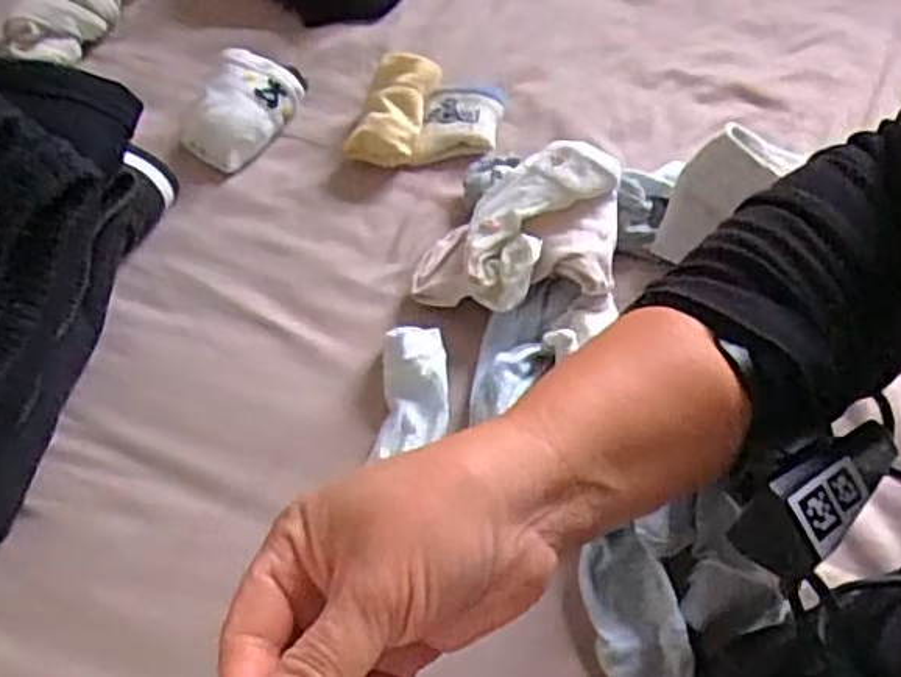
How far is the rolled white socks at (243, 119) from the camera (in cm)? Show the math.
Edges: (272, 59), (210, 166)
True size ≈ 8.6 cm
Size in the image = √((272 − 210)² + (166 − 59)²) = 124 px
Focal length ≈ 870 px
Distance = focal length × true size ÷ size in the image = 870 × 8.6 ÷ 124 = 60.3 cm
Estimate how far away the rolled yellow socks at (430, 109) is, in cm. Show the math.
Edges: (357, 119), (502, 118)
True size ≈ 10.0 cm
Size in the image = √((502 − 357)² + (119 − 118)²) = 145 px
Distance = focal length × true size ÷ size in the image = 870 × 10.0 ÷ 145 = 60.0 cm
